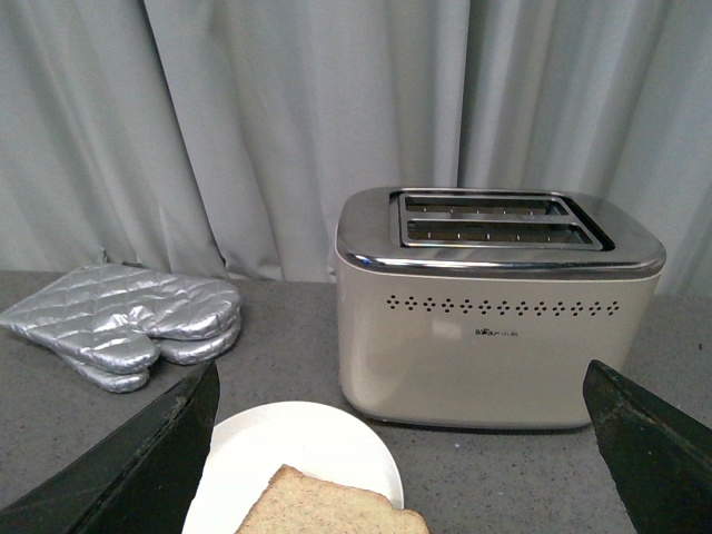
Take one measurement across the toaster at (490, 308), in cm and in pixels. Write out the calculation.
Real size ≈ 23.1 cm
Opposite edges: (338, 305), (643, 313)
Size in pixels = √((643 - 338)² + (313 - 305)²) = 305 px
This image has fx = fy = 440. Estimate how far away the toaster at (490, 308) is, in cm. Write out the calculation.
Distance = focal length · real size / size in pixels = 440 · 23.1 / 305 = 33.3 cm
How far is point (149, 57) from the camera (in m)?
0.470
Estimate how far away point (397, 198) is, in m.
0.413
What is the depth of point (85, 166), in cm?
57.4
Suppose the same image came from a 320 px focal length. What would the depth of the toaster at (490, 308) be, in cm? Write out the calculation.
Distance = focal length · real size / size in pixels = 320 · 23.1 / 305 = 24.2 cm
